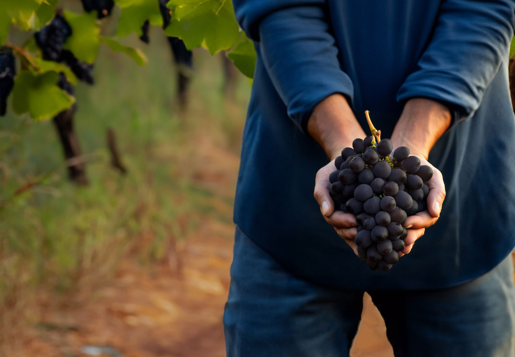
**What's the depth of the bunch of dark grapes at (379, 196) in this frame (mm)?**
1063 mm.

**Along the viewing direction, how far away is point (445, 88) (mm)?**
1112 mm.

**At what distance from the camera does the green vine leaf at (39, 95) appear (mm)?**
1683 mm.

**Camera-wise, point (366, 80) or point (398, 210), which is closer?**
Point (398, 210).

**Quick one: depth of point (280, 20) (mm)?**
1163 mm.

